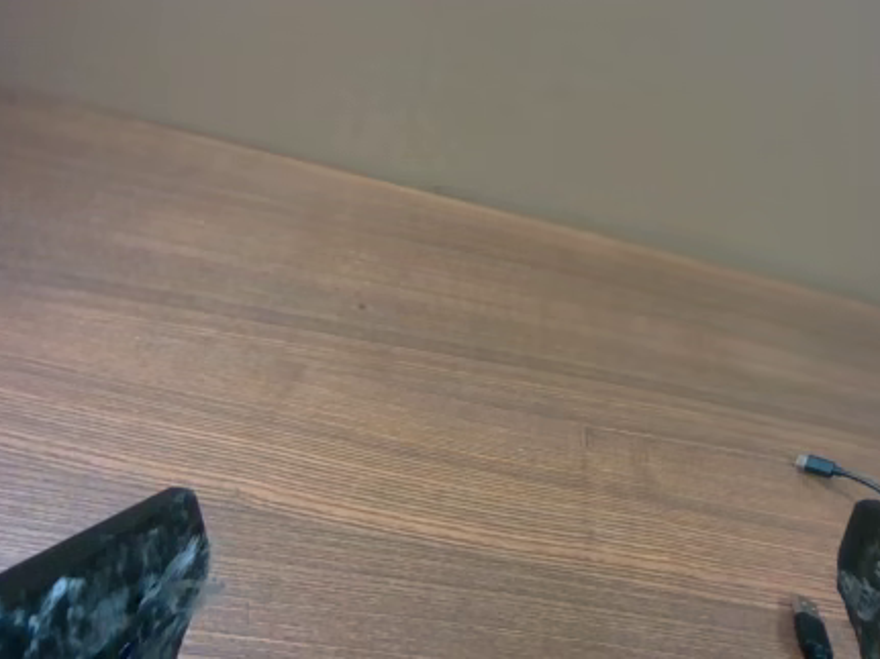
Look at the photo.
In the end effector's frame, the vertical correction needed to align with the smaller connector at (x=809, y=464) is 20.2 centimeters down.
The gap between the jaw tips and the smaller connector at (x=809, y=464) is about 36.3 centimeters.
